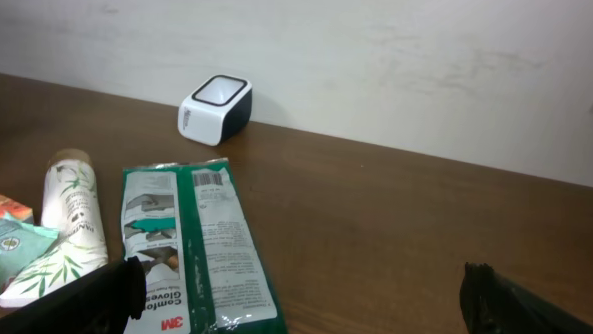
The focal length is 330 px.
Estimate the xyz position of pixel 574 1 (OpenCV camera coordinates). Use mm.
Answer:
(385, -229, 445)

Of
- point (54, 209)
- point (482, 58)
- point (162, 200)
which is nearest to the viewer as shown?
point (54, 209)

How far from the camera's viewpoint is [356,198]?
0.454 metres

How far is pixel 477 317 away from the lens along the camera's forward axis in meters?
0.087

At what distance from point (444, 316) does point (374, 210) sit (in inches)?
6.31

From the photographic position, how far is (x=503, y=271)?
35.8cm

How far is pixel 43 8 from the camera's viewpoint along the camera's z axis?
650 millimetres

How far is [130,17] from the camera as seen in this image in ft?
2.018

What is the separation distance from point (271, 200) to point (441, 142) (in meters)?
0.347

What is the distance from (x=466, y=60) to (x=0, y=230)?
2.020ft

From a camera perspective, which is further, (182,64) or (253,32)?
(182,64)

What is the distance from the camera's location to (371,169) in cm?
53.3

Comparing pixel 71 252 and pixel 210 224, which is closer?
pixel 71 252

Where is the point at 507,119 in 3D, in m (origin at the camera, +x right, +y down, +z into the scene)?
(0.353, -0.080, 0.541)

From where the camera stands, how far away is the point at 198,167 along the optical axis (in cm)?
45.1

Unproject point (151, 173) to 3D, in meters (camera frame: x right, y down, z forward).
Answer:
(-0.188, 0.008, 0.418)

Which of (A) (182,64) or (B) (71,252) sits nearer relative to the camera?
(B) (71,252)

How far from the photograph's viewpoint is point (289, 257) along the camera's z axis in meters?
0.343

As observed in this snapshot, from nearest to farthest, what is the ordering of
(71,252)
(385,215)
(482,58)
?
(71,252) < (385,215) < (482,58)

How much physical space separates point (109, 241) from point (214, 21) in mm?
423

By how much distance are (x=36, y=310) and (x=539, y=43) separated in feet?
2.045

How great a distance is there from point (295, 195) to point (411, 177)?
0.666ft

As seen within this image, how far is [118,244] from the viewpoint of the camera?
0.333 m
